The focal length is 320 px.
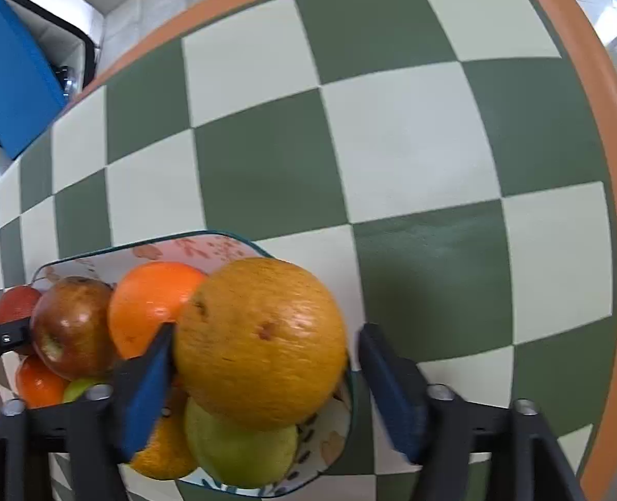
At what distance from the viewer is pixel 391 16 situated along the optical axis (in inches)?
5.49

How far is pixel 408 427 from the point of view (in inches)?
2.59

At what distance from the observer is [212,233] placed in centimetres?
13.9

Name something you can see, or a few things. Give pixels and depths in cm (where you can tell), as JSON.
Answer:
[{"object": "blue cushion", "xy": [7, 76]}, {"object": "floral plate", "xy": [146, 255]}, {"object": "brown-red apple", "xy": [74, 328], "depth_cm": 13.1}, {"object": "yellow orange", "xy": [260, 341], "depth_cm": 8.3}, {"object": "green apple", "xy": [239, 447], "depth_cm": 11.2}]

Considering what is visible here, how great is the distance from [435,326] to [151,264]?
0.138 m

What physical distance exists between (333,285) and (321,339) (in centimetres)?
6.9

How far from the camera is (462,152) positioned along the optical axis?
0.138 m

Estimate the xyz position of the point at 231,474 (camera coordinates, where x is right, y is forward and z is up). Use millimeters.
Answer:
(-30, 112, -99)

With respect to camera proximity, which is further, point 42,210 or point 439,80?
point 42,210

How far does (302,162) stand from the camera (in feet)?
0.516

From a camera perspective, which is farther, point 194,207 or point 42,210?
point 42,210

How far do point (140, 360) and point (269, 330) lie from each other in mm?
41

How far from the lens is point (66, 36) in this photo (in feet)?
1.755

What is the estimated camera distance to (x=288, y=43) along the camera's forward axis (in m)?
0.154

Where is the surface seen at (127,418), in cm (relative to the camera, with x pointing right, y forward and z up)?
(-4.2, 6.0, -4.1)

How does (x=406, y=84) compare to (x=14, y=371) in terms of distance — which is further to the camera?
(x=14, y=371)

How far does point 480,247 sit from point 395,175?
0.179ft

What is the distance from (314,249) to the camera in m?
0.158
